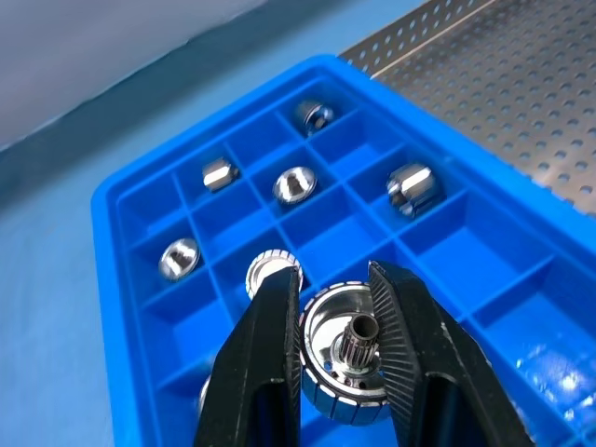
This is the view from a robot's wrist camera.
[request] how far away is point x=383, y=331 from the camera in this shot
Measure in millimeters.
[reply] Approximately 85 millimeters.
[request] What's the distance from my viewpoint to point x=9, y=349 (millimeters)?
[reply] Maybe 297 millimeters.
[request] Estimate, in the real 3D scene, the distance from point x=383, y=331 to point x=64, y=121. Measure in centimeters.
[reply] My estimate is 57.4 centimeters.
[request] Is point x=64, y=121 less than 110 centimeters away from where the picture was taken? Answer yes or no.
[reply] yes
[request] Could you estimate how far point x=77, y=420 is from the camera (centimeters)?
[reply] Looks like 24.2 centimeters.
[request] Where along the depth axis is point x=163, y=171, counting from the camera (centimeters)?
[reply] Roughly 29.3 centimeters from the viewpoint.
